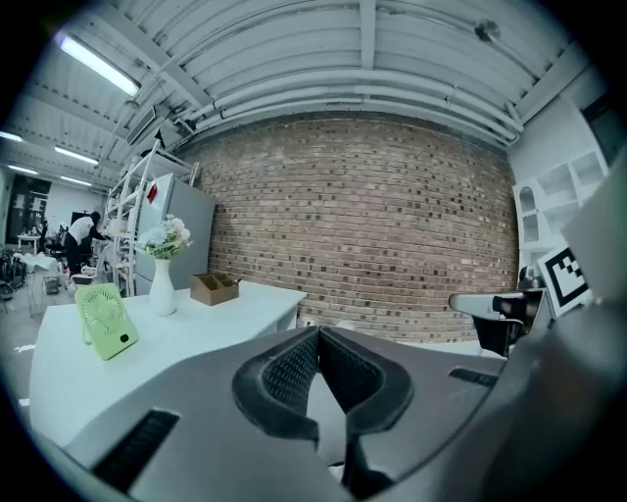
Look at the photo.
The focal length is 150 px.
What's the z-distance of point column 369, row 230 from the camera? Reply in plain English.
In this image, the depth of point column 369, row 230 is roughly 1.12 meters.
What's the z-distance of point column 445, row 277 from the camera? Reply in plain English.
In this image, the depth of point column 445, row 277 is roughly 0.99 meters.
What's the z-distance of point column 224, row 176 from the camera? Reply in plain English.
In this image, the depth of point column 224, row 176 is roughly 1.41 meters.
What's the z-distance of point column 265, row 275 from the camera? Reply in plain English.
In this image, the depth of point column 265, row 275 is roughly 1.27 meters.
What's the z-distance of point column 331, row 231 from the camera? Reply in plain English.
In this image, the depth of point column 331, row 231 is roughly 1.17 meters.
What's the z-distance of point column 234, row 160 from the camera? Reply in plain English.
In this image, the depth of point column 234, row 160 is roughly 1.39 meters.
